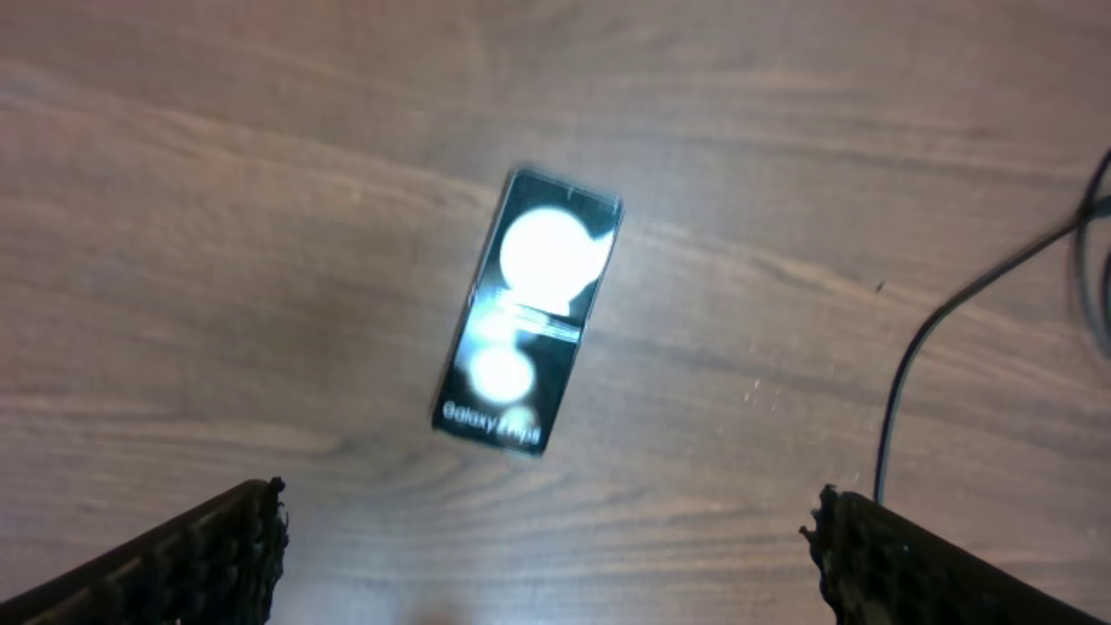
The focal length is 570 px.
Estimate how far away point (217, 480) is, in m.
0.315
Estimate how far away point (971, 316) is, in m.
0.389
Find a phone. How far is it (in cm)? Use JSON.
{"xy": [558, 223], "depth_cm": 33.5}
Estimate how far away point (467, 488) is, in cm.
33.8
